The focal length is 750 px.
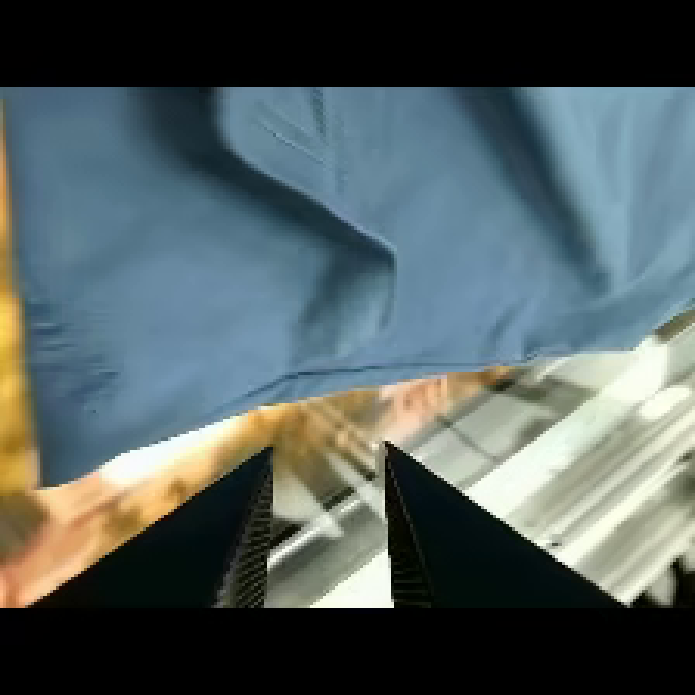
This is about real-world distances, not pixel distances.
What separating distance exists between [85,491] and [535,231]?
198 millimetres

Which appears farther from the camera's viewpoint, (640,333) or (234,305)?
(640,333)

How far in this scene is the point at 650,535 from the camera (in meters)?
0.583

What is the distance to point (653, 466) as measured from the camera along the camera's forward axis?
49.5cm

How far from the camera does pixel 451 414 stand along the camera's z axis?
13.69 inches

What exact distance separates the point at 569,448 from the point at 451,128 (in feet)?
0.791

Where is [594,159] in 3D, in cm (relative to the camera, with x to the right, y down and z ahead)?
(10.6, -7.9, 29.3)

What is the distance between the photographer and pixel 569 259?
0.324 m

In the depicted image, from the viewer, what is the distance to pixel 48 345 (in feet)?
0.648

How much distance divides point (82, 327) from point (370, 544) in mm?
200

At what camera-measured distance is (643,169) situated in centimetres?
32.5

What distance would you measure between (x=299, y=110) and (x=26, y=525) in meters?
0.150

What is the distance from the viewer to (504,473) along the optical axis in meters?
0.394

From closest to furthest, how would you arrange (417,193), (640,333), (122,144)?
(122,144), (417,193), (640,333)

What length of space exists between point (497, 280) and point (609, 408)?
0.569 ft

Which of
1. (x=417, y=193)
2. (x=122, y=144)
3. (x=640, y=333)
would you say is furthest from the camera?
(x=640, y=333)

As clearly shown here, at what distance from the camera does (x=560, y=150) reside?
0.277 meters

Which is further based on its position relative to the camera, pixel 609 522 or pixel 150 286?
pixel 609 522

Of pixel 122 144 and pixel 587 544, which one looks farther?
pixel 587 544

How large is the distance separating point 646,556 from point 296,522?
15.17 inches

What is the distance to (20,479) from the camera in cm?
22.0

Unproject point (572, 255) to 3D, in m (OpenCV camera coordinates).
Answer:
(0.108, -0.045, 0.324)

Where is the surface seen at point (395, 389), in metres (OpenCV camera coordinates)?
(0.030, 0.013, 0.316)
